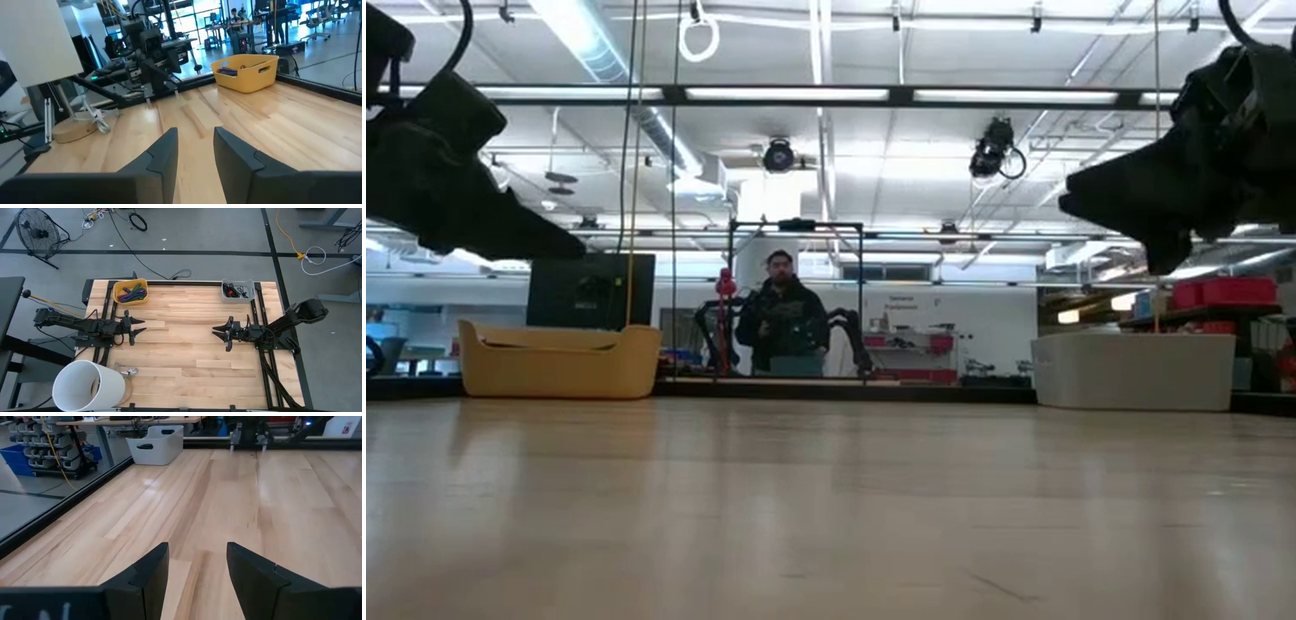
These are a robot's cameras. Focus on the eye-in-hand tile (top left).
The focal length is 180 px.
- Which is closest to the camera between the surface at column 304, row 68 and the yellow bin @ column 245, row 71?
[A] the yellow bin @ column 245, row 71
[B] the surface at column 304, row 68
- [A]
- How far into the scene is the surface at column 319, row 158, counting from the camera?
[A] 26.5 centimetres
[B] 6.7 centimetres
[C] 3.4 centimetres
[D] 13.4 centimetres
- [A]
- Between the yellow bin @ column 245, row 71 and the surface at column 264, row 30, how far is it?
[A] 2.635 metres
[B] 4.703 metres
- [B]
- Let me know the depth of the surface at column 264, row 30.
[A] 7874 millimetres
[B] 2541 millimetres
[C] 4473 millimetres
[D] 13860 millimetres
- [C]
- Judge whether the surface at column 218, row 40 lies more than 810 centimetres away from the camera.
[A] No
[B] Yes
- [A]
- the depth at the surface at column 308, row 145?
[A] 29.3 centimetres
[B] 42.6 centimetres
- [A]
